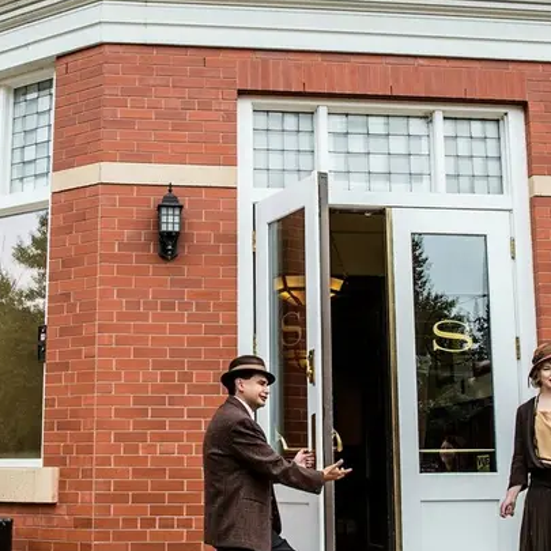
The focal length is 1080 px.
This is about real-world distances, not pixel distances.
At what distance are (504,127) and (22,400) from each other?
399 cm

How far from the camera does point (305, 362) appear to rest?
6896 mm

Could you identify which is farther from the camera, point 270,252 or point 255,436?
point 270,252

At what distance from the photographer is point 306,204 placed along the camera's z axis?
22.5 feet

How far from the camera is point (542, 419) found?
22.6 feet

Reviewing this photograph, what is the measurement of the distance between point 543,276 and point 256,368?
240 cm

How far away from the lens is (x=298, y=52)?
7.62 metres

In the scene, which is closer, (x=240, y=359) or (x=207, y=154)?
(x=240, y=359)

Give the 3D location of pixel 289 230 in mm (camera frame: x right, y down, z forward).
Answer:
(88, -295, 7090)

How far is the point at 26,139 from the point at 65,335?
5.44 ft

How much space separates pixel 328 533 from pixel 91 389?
5.87ft

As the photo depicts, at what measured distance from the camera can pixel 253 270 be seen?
7.40 m

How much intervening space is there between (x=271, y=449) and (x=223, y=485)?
33cm

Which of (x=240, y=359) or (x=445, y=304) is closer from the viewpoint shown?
(x=240, y=359)

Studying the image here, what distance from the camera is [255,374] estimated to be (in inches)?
245

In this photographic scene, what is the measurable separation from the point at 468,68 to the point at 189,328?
2.73m

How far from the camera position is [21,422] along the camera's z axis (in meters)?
7.67

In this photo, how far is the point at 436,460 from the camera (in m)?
7.39

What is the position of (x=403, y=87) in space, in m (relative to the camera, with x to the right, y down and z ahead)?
(0.90, -1.33, 7.65)

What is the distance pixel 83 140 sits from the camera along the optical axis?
292 inches

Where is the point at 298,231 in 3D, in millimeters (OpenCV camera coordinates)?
(148, -281, 6972)
